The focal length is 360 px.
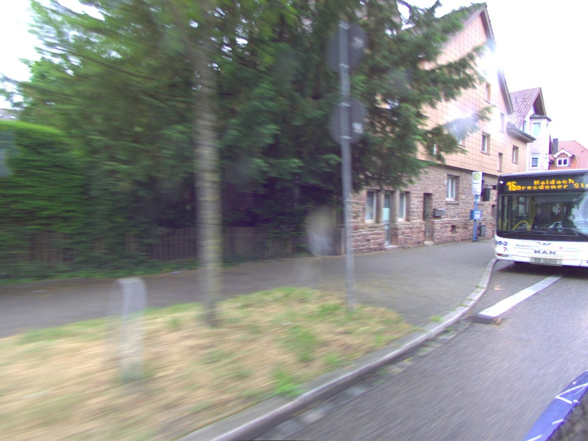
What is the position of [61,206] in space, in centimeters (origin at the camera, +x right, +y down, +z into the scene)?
(-373, -22, 568)

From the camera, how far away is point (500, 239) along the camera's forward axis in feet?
35.8

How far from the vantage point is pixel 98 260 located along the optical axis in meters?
6.25

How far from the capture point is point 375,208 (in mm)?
13442

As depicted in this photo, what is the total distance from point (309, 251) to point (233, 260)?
8.96 feet

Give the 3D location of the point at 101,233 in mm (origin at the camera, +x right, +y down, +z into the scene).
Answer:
(-3366, 217, 6221)

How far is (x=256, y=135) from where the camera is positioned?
595cm

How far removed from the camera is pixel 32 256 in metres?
5.51

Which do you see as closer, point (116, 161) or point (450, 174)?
point (116, 161)

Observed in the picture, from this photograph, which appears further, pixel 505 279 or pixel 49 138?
pixel 505 279

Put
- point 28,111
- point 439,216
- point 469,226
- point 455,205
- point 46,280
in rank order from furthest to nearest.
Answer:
point 469,226 > point 455,205 > point 439,216 > point 28,111 > point 46,280

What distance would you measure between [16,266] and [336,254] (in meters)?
8.17

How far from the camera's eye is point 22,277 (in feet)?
17.7

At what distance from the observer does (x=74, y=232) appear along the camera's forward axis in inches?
233

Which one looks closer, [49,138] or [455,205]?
[49,138]

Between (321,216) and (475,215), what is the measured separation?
35.0 ft

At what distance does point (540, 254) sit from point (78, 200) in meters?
11.5

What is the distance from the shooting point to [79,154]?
6.88 metres

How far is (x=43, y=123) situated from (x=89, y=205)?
1.95 m

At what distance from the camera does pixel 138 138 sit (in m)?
6.76

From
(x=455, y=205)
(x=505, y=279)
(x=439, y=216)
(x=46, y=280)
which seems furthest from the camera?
(x=455, y=205)

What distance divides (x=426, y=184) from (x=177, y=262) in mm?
11890

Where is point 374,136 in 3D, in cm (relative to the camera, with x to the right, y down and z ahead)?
(154, -157, 714)
